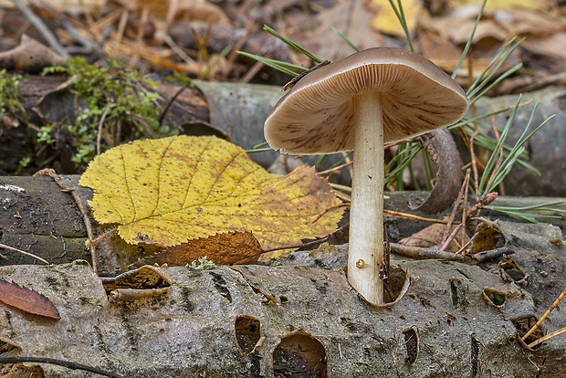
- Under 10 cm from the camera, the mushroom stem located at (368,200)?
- no
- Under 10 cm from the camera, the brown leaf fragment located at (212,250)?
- no
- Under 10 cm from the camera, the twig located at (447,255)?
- no
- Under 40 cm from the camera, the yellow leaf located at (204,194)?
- yes
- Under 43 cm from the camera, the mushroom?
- yes
